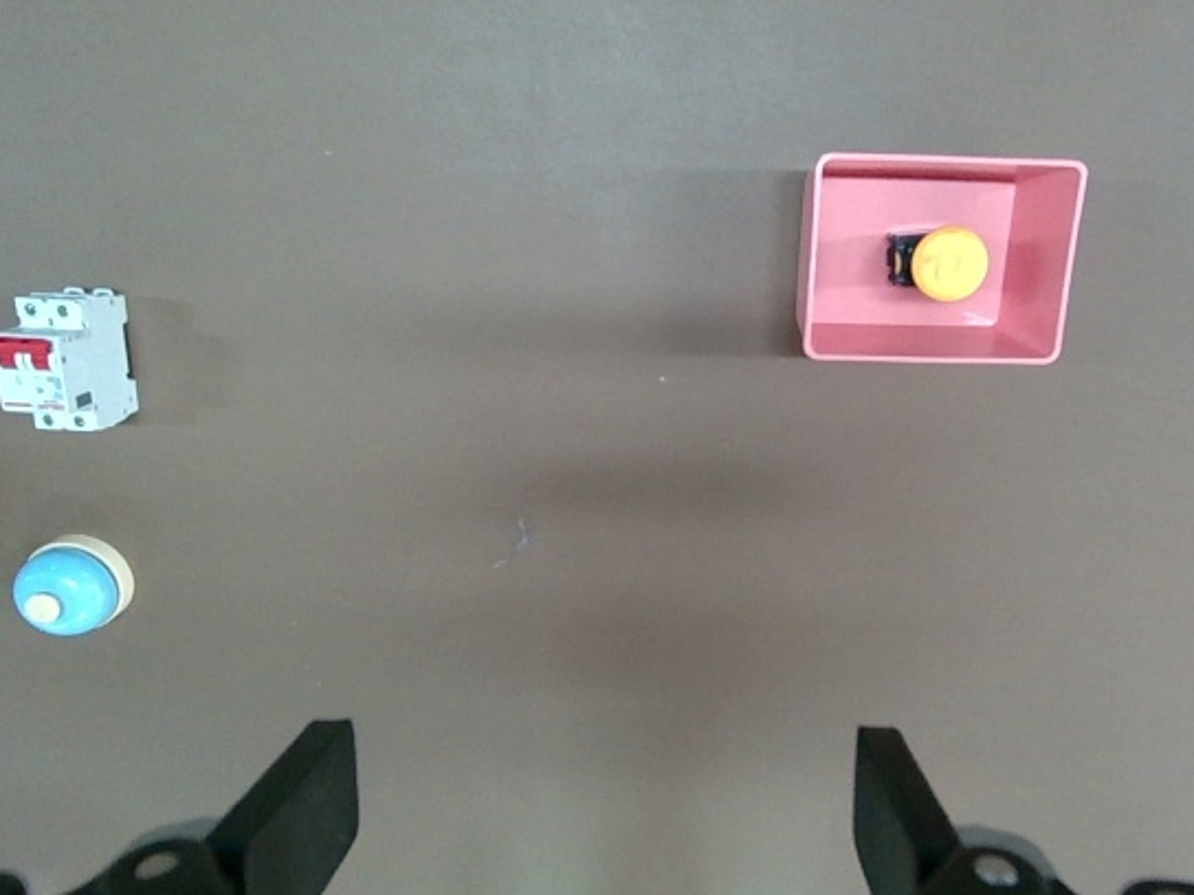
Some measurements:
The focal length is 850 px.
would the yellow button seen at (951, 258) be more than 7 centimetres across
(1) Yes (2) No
2
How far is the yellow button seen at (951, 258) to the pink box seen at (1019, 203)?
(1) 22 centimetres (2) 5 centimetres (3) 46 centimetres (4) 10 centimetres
4
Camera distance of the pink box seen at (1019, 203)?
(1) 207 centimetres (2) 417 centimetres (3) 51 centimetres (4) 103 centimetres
3
